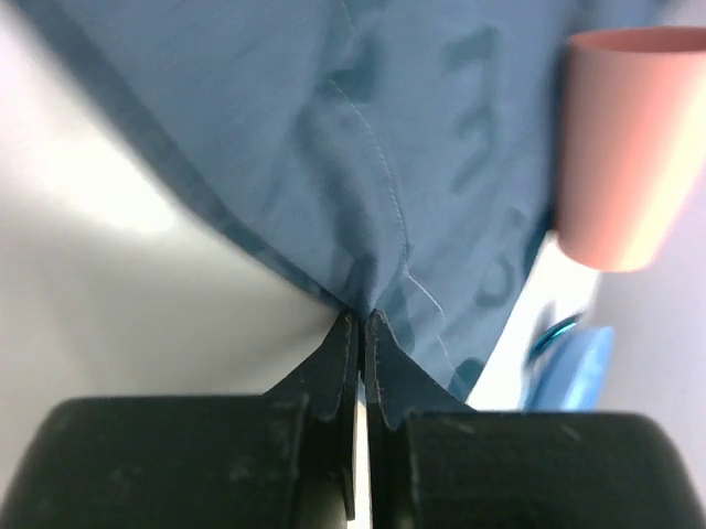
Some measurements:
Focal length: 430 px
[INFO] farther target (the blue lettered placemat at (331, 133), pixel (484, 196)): pixel (484, 196)
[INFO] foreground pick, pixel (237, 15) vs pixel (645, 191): pixel (237, 15)
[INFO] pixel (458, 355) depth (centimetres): 21.9
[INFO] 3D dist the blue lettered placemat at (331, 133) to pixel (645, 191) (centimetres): 19.0
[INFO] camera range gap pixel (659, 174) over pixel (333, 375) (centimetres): 12.7
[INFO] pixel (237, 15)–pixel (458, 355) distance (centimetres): 17.9
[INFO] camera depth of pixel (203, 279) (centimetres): 9.9
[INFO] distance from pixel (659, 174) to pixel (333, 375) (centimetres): 21.4
